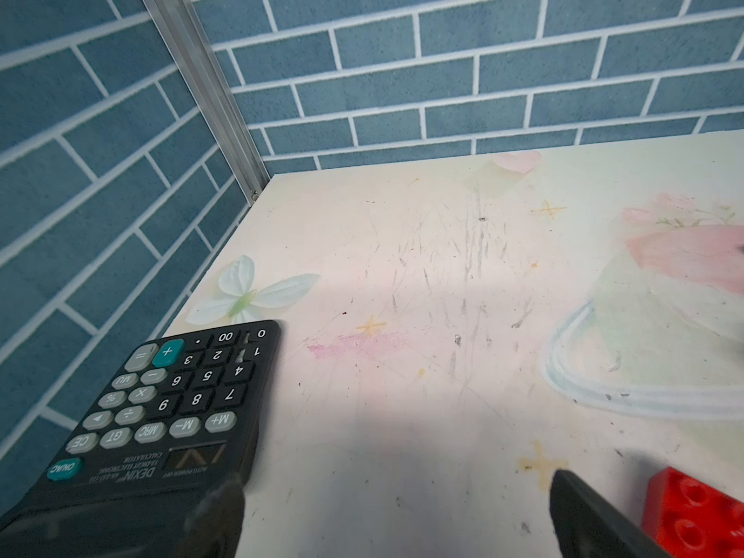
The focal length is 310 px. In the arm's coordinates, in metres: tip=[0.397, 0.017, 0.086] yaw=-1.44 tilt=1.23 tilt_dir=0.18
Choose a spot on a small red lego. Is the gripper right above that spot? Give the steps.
Small red lego: at (700, 524)
Where the gripper would land: (414, 538)
Offset right in the image ~ 0.119 m
Offset up in the image ~ -0.003 m
Image right, in the arm's axes = (cos(yaw), sin(yaw)) = (cos(-1.44), sin(-1.44)) = (0.130, -0.991)
Image up, in the arm's axes = (-sin(yaw), cos(yaw)) = (0.991, 0.130)
Move = offset right * image right + offset up * image up = 0.119 * (0.130, -0.991) + (-0.003) * (0.991, 0.130) = (0.012, -0.118) m
Goal = tip + move = (0.397, 0.017) + (0.012, -0.118) = (0.409, -0.101) m
Length of the move = sqrt(0.012**2 + (-0.118)**2) = 0.119 m
Lined up (within 0.02 m)? 0.119 >= 0.02, so no
